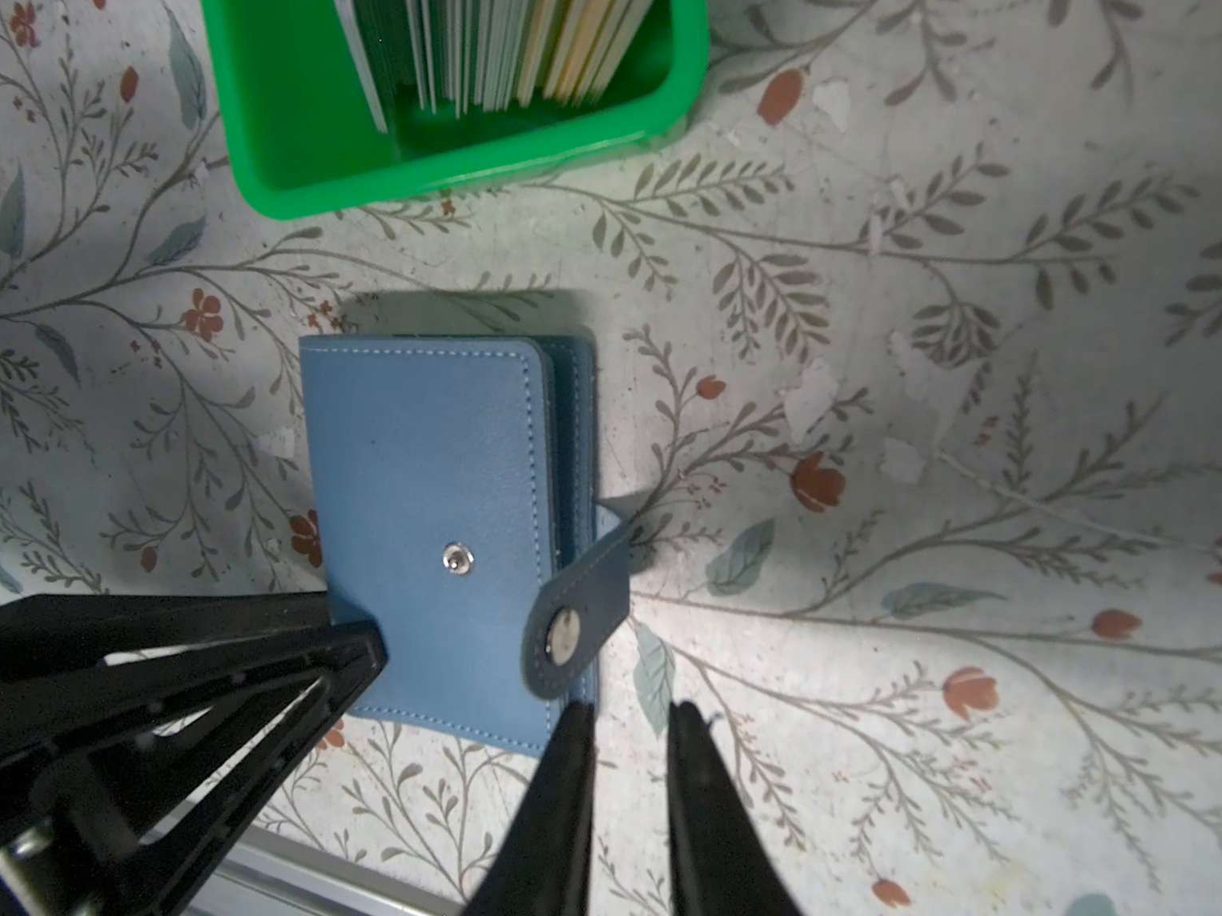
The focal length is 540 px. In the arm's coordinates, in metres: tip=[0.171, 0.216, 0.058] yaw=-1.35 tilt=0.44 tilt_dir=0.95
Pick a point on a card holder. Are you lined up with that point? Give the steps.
Card holder: at (432, 520)
Spot straight below the gripper: (683, 602)
Gap right in the image ≈ -0.062 m
Gap up in the image ≈ 0.022 m
Image right, in the arm's axes = (cos(yaw), sin(yaw)) = (cos(-1.35), sin(-1.35)) = (0.219, -0.976)
Image up, in the arm's axes = (-sin(yaw), cos(yaw)) = (0.976, 0.219)
Move = gap right · image right + gap up · image up = -0.062 · (0.219, -0.976) + 0.022 · (0.976, 0.219) = (0.008, 0.065) m
New position = tip + move = (0.171, 0.216) + (0.008, 0.065) = (0.179, 0.281) m
Length of the move = √(0.008² + 0.065²) = 0.065 m
Lined up (within 0.02 m)? 0.065 ≥ 0.02, so no
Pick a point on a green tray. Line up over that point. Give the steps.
Green tray: at (289, 122)
Spot straight below the gripper: (683, 602)
Gap right in the image ≈ -0.078 m
Gap up in the image ≈ 0.107 m
Image right, in the arm's axes = (cos(yaw), sin(yaw)) = (cos(-1.35), sin(-1.35)) = (0.219, -0.976)
Image up, in the arm's axes = (-sin(yaw), cos(yaw)) = (0.976, 0.219)
Move = gap right · image right + gap up · image up = -0.078 · (0.219, -0.976) + 0.107 · (0.976, 0.219) = (0.087, 0.100) m
New position = tip + move = (0.171, 0.216) + (0.087, 0.100) = (0.258, 0.316) m
Length of the move = √(0.087² + 0.100²) = 0.133 m
Lined up before moving (within 0.02 m)? 0.133 ≥ 0.02, so no
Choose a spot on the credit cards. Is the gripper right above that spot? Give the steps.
Credit cards: at (489, 30)
Spot straight below the gripper: (683, 602)
Gap right in the image ≈ -0.029 m
Gap up in the image ≈ 0.116 m
Image right, in the arm's axes = (cos(yaw), sin(yaw)) = (cos(-1.35), sin(-1.35)) = (0.219, -0.976)
Image up, in the arm's axes = (-sin(yaw), cos(yaw)) = (0.976, 0.219)
Move = gap right · image right + gap up · image up = -0.029 · (0.219, -0.976) + 0.116 · (0.976, 0.219) = (0.107, 0.054) m
New position = tip + move = (0.171, 0.216) + (0.107, 0.054) = (0.278, 0.270) m
Length of the move = √(0.107² + 0.054²) = 0.120 m
Lined up (within 0.02 m)? 0.120 ≥ 0.02, so no
